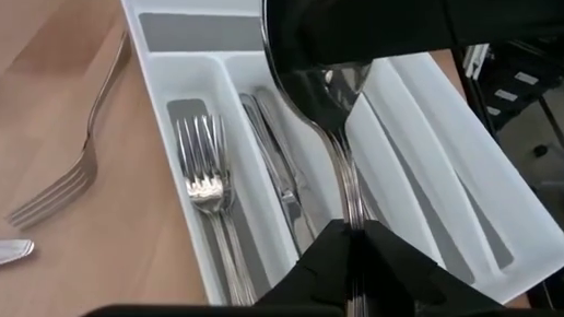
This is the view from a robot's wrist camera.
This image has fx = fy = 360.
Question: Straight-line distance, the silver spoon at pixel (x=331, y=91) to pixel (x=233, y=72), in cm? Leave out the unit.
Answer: 23.2

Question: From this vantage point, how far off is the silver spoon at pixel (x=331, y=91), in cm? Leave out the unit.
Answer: 9.9

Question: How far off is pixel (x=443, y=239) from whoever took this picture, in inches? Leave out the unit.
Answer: 12.1

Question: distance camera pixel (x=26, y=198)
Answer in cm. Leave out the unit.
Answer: 24.2

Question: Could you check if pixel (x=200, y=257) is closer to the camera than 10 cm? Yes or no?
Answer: No.

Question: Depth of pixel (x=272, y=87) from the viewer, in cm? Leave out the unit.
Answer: 34.3

